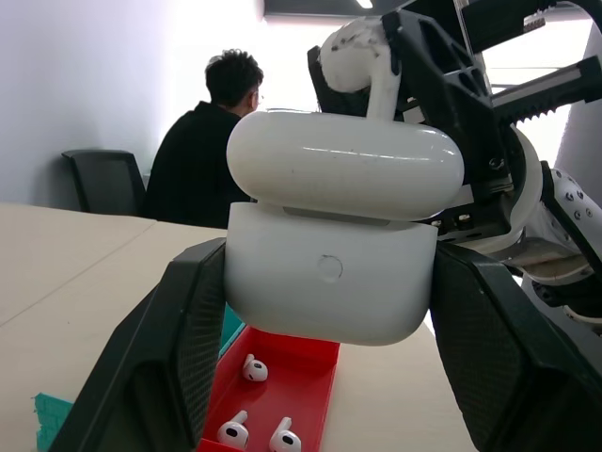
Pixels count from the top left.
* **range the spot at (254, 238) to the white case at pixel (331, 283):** 2.0 centimetres
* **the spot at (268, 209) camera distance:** 8.7 centimetres
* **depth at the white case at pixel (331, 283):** 8.3 centimetres
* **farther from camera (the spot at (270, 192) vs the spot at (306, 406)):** the spot at (306, 406)
